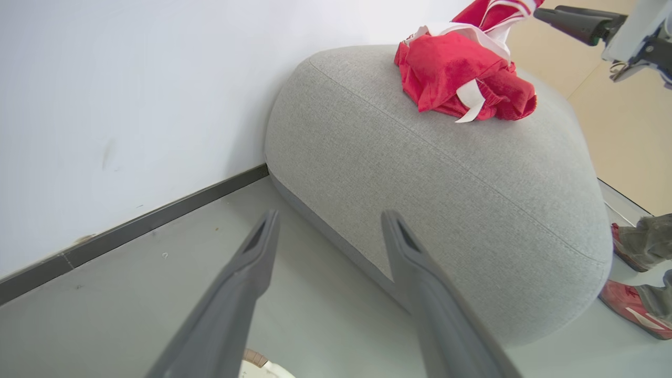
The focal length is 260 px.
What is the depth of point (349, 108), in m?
0.368
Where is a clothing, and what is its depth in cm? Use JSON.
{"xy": [457, 78], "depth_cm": 31.4}
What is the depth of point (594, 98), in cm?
134.3
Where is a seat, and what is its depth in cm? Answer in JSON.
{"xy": [445, 183], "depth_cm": 32.4}
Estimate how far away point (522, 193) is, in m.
0.303
